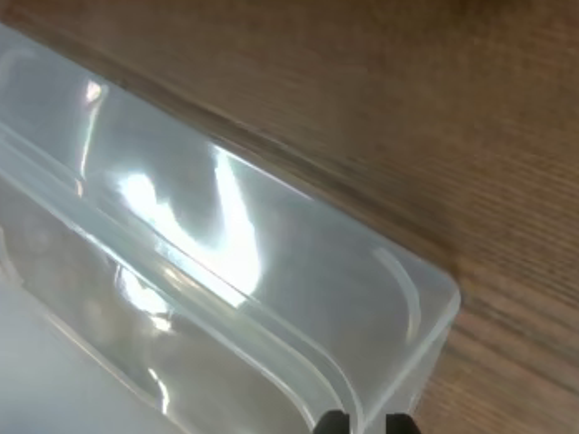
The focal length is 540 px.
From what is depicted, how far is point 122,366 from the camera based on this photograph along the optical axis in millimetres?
319

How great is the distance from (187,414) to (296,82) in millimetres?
187

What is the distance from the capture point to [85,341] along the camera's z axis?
13.25 inches

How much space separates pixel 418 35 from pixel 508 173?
5.4cm

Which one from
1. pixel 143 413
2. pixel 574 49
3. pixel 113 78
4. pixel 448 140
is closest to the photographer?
pixel 574 49

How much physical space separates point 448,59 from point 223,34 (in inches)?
3.83

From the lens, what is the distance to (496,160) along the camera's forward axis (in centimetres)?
16.8

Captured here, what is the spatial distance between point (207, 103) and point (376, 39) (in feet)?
0.278

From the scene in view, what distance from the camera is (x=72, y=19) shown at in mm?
281

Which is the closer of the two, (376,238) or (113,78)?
(376,238)

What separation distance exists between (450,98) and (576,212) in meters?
0.054

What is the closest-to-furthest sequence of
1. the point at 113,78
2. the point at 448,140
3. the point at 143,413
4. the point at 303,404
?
the point at 448,140 → the point at 303,404 → the point at 113,78 → the point at 143,413

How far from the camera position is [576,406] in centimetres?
16.6

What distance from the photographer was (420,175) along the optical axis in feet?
0.608

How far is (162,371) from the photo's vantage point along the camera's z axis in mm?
297

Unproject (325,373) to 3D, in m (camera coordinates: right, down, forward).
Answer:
(0.016, 0.067, 0.229)

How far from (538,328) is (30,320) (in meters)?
0.320

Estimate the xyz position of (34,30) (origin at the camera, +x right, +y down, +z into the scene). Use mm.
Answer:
(-130, -96, 301)

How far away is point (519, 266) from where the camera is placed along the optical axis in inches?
6.67

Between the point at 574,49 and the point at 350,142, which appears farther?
the point at 350,142

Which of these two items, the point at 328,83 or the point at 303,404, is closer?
the point at 328,83

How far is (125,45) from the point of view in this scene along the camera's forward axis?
263mm

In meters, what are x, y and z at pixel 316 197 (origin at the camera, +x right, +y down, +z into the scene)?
(0.011, -0.008, 0.214)
